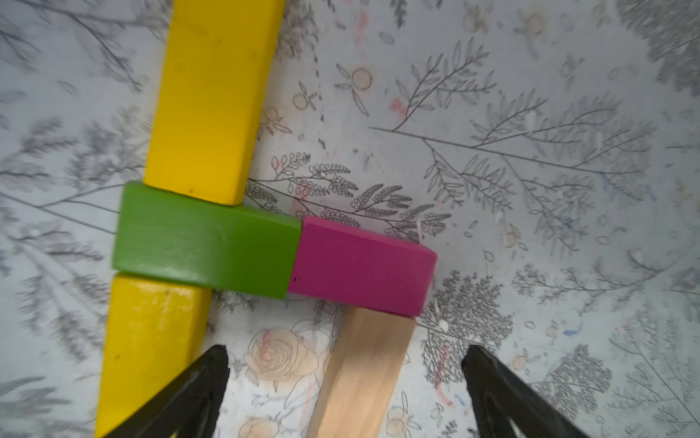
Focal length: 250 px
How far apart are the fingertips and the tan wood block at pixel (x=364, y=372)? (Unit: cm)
2.4 cm away.

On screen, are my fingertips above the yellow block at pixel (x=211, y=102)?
No.

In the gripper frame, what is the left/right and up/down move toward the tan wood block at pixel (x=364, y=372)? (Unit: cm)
The gripper should go 0.8 cm right and 2.1 cm down.

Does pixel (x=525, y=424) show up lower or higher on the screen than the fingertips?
Pixel (x=525, y=424) is lower in the image.

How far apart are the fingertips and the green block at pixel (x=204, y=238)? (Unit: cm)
6.8 cm away.

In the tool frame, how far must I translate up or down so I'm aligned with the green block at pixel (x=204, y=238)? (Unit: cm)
For the arm to point straight at the green block at pixel (x=204, y=238), its up/down shift in the gripper frame is 4.2 cm up.

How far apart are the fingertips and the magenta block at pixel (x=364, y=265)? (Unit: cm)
3.4 cm away.

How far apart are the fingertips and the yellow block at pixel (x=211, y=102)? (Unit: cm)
9.9 cm away.

